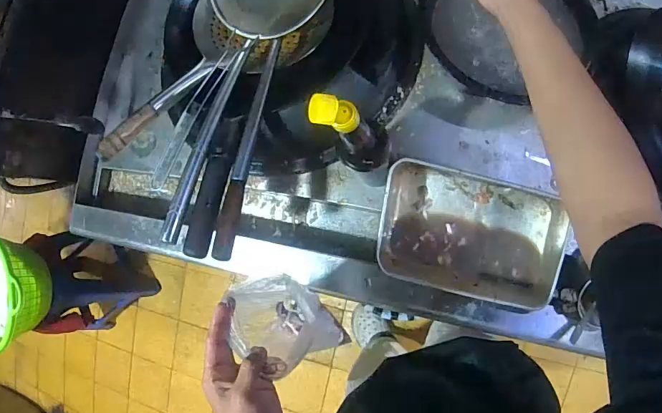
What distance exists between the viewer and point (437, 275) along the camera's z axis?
65.6cm

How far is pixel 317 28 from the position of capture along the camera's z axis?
0.716 meters

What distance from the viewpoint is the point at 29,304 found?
987mm

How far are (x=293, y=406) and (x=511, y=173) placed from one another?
1.110 metres

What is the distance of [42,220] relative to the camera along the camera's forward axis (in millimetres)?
1661

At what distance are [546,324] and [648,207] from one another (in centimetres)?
35.8

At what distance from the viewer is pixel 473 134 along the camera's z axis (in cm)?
69.1

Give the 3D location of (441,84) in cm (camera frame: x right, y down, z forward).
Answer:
(18.3, -21.0, 71.1)

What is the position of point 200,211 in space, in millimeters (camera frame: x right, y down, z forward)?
(-185, 4, 611)

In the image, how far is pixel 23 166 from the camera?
67.2cm

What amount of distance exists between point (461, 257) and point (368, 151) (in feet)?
0.834

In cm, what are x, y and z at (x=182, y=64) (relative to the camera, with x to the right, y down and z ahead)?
(-24.6, -24.8, 69.5)

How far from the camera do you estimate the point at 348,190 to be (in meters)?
0.724

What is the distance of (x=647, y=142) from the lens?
0.544 metres

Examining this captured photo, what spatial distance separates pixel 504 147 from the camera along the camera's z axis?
67.8 cm
